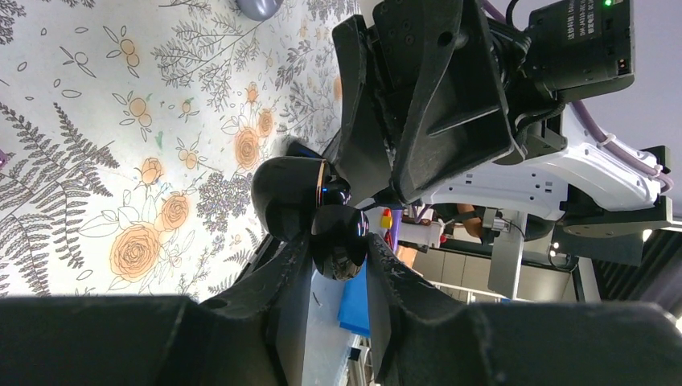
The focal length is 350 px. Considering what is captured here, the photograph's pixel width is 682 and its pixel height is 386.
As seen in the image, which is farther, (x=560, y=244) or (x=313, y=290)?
(x=560, y=244)

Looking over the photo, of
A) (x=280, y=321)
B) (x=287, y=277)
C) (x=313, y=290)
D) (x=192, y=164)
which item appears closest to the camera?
(x=280, y=321)

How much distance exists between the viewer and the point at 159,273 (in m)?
0.261

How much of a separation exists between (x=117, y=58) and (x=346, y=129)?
0.151 metres

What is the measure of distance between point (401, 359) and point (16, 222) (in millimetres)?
208

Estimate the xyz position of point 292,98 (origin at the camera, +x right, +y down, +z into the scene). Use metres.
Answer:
(-0.062, -0.120, 0.423)

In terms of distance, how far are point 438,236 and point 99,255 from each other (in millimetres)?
1063

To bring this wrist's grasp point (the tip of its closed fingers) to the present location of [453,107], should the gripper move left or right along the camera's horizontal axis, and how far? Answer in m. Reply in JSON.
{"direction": "right", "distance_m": 0.059}

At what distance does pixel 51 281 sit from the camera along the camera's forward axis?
7.49 inches

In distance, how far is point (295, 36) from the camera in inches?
16.14

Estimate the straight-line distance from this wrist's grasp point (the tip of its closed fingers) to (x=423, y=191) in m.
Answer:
0.043

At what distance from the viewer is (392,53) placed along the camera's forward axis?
0.680ft

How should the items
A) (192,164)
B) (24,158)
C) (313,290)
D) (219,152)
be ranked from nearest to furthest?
(24,158) → (192,164) → (219,152) → (313,290)

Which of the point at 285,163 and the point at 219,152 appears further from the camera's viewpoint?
the point at 219,152

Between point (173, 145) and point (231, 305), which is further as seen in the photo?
point (173, 145)

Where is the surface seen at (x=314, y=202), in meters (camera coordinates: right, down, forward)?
(-0.011, 0.002, 0.129)

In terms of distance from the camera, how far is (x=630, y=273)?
3783mm

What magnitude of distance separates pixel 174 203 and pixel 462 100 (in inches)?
8.61

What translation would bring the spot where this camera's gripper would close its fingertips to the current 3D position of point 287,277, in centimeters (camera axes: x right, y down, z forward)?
(-1.3, 0.3, -5.6)

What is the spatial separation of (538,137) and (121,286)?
338 millimetres

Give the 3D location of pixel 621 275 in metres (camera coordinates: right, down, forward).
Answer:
(3.203, 0.906, 3.928)

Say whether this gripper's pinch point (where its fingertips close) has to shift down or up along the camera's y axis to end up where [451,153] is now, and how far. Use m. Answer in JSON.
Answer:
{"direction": "up", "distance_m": 0.040}

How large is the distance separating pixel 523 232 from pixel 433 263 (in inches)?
163.90

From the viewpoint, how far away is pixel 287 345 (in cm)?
8.0

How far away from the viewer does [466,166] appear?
0.169m

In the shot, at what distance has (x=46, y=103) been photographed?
0.178 m

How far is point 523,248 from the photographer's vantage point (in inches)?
46.73
